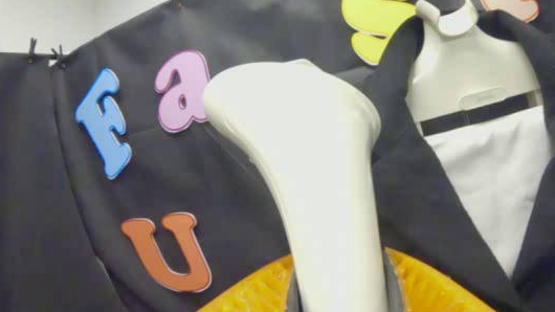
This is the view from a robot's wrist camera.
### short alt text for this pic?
White rounded part before black cloth with colourful letters

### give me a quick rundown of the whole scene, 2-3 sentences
A smooth white rounded part rises through the middle of the frame, with orange-yellow pieces on either side at the bottom. Behind it hangs a black cloth with colourful cutout letters on it. On the right, black and white material is draped over a pale hanger-like or torso-like form.

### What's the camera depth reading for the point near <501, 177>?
about 26.2 cm

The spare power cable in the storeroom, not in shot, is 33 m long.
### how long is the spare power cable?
33 m

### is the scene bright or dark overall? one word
Bright

